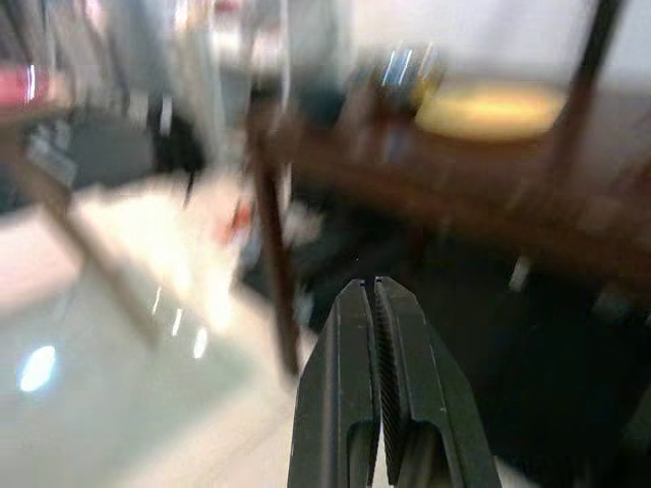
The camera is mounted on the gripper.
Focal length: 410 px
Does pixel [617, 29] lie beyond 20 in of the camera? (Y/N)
Y.
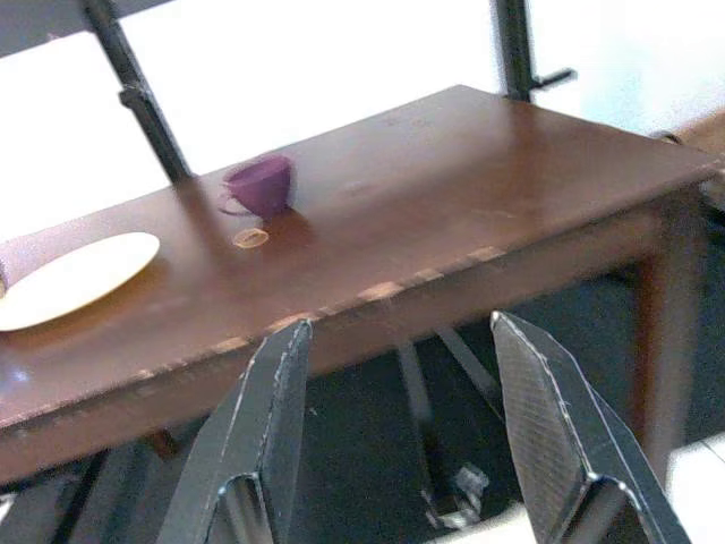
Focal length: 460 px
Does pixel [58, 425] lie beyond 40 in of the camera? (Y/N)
N.
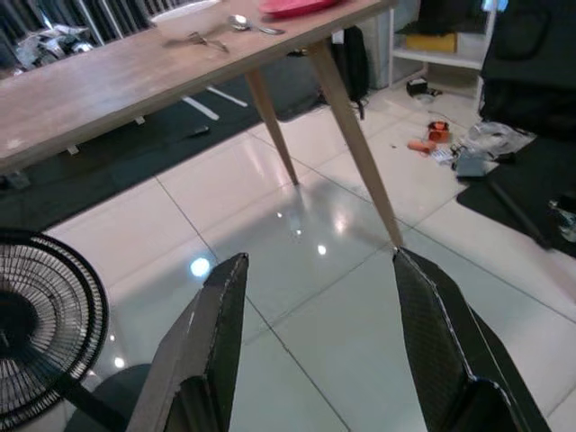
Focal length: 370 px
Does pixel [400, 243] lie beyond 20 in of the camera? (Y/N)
Y.
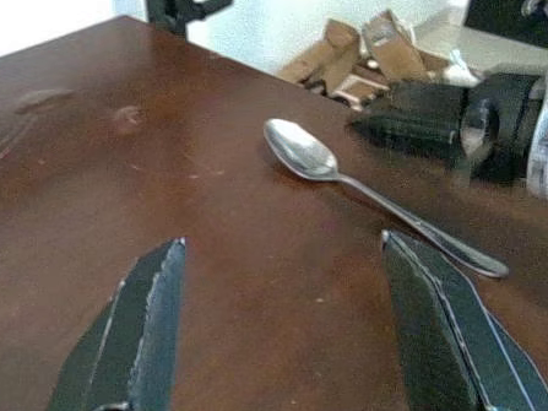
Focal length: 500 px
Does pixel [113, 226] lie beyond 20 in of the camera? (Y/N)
N.
